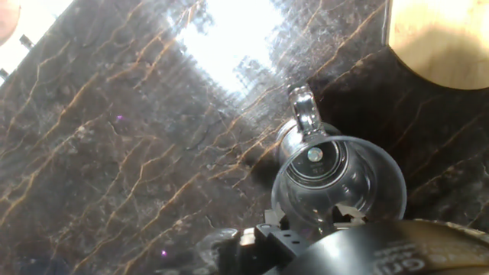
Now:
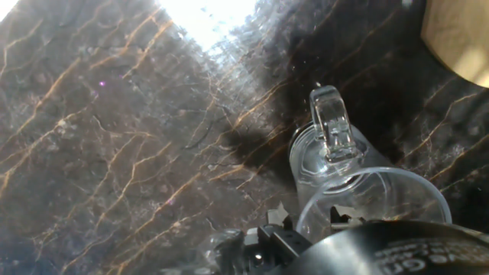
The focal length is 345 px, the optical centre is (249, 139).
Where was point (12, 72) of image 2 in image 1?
[42, 85]
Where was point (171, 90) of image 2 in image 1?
[174, 98]
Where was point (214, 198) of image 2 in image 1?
[212, 196]
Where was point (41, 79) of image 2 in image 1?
[66, 90]
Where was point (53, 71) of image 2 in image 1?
[76, 84]
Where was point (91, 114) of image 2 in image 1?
[106, 121]
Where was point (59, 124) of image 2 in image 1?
[79, 129]
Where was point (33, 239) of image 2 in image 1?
[50, 237]
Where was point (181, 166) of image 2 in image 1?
[183, 166]
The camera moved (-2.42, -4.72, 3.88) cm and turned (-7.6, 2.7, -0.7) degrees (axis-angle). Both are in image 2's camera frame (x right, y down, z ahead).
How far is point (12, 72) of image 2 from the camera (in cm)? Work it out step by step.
Match in image 1: (42, 85)
Lens distortion: small
Corrected for the turn = (42, 85) rotated by (7.6, -2.7, 0.7) degrees = (13, 32)
Shift in y = 32 - 72 = -40 px
Pixels from centre = 32 - 139 = -107 px
Depth = (focal length * move down - pixels from centre * move ahead) / shift = (345 * (-4.72) - (-107) * 3.88) / (-40) = (-1628.4 - (-415.16)) / (-40) = -1213.24 / (-40) = 30.3 cm
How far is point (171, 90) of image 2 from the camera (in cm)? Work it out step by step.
Match in image 1: (174, 98)
Lens distortion: small
Corrected for the turn = (174, 98) rotated by (7.6, -2.7, 0.7) degrees = (155, 49)
Shift in y = 49 - 90 = -41 px
Pixels from centre = 49 - 139 = -90 px
Depth = (focal length * move down - pixels from centre * move ahead) / shift = (345 * (-4.72) - (-90) * 3.88) / (-41) = (-1628.4 - (-349.2)) / (-41) = -1279.2 / (-41) = 31.2 cm
